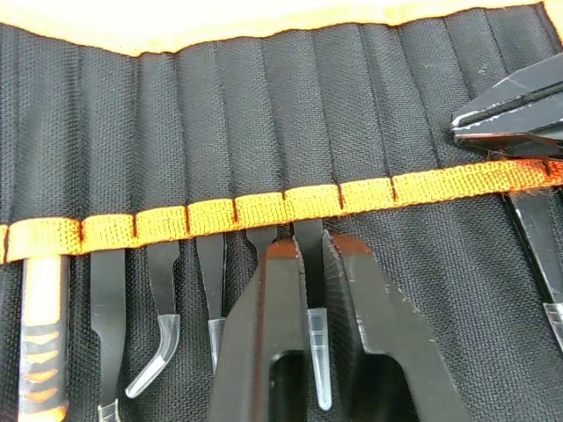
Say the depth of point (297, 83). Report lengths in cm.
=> Roughly 11.8cm from the viewpoint.
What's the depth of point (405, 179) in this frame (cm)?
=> That's 10.8cm.
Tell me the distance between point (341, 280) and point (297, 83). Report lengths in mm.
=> Roughly 74mm.
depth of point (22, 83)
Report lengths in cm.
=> Somewhere near 10.8cm.
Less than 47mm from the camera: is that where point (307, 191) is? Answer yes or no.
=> no
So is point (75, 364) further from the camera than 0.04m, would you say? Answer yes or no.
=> yes
